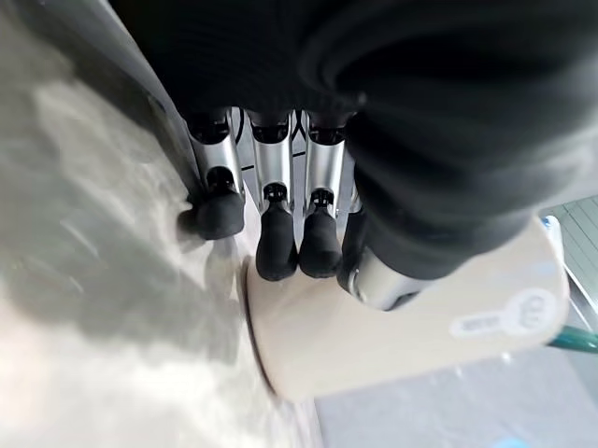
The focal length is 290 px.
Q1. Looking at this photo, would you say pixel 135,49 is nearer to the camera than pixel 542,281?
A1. Yep

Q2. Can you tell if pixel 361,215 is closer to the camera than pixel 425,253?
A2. Nope

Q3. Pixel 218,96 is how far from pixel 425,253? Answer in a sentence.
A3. The distance from pixel 425,253 to pixel 218,96 is 6.3 cm.

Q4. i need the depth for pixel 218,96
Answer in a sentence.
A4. The range from the camera to pixel 218,96 is 7.5 cm.

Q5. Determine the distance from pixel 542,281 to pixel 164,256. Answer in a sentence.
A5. Going straight from pixel 542,281 to pixel 164,256 covers 12.1 cm.

